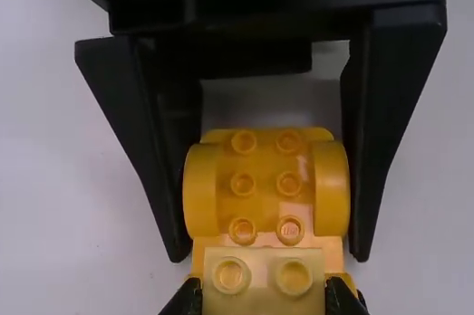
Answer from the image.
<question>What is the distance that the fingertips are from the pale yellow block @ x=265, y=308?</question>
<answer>4 millimeters.</answer>
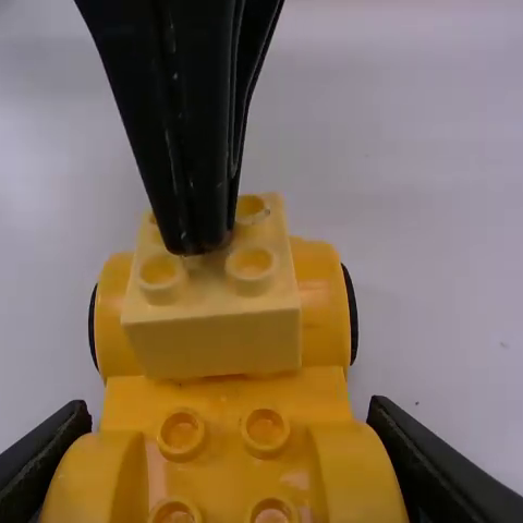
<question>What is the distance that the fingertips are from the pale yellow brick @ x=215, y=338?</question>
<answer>25 millimeters.</answer>
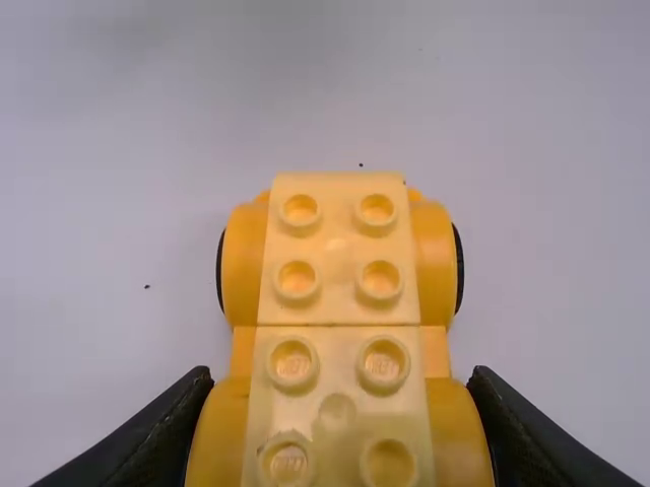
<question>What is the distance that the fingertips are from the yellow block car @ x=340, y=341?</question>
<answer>27 millimeters.</answer>
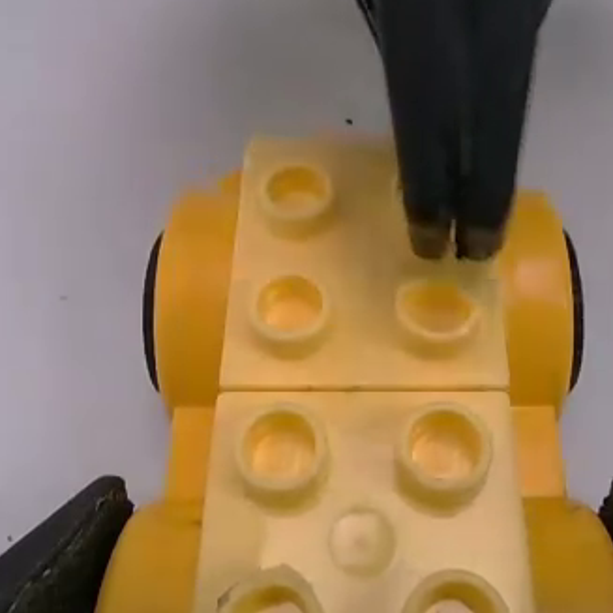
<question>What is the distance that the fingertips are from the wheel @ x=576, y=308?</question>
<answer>40 millimeters.</answer>
